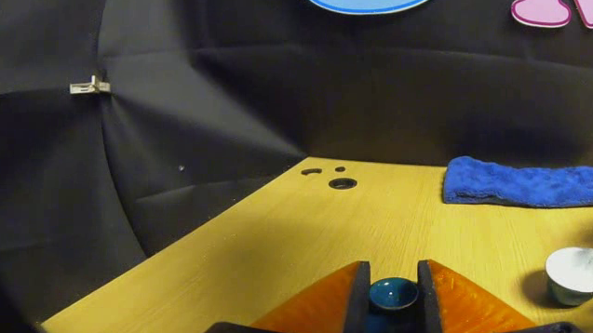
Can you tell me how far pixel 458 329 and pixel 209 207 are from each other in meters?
0.715

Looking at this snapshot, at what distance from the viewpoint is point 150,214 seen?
26.56 inches

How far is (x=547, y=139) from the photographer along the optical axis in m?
0.432

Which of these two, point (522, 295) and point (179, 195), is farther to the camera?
point (179, 195)

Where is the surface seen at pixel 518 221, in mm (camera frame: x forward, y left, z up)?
(345, -315, -107)

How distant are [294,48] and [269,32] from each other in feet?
0.229

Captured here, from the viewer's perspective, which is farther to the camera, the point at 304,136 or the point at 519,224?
the point at 304,136

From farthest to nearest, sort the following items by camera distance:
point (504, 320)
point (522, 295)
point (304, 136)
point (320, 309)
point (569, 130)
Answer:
point (304, 136)
point (569, 130)
point (522, 295)
point (320, 309)
point (504, 320)

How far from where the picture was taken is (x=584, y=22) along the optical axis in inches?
10.75

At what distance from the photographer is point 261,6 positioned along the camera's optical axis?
1.751ft

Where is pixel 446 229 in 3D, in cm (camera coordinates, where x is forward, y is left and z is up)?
(37.2, -20.2, -10.7)

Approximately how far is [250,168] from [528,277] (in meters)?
0.647

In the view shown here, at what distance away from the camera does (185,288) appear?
0.955 ft

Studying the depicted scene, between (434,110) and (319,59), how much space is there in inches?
10.07

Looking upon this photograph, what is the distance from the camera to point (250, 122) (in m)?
0.707

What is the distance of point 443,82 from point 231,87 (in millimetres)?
465

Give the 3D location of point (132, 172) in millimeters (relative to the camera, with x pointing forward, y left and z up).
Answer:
(648, 404, -31)

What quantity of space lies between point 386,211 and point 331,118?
10.79 inches

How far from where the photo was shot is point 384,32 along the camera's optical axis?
469mm

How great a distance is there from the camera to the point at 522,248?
28.0 cm

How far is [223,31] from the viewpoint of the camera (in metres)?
0.595

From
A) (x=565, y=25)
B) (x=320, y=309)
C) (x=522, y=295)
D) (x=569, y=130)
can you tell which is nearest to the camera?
(x=320, y=309)

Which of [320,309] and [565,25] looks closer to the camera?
[320,309]
